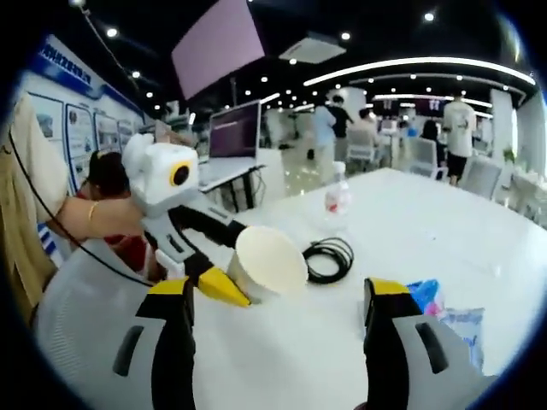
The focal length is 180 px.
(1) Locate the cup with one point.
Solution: (269, 260)
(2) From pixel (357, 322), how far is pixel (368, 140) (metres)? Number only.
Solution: 2.884
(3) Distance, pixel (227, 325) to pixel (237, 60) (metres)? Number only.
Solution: 0.718
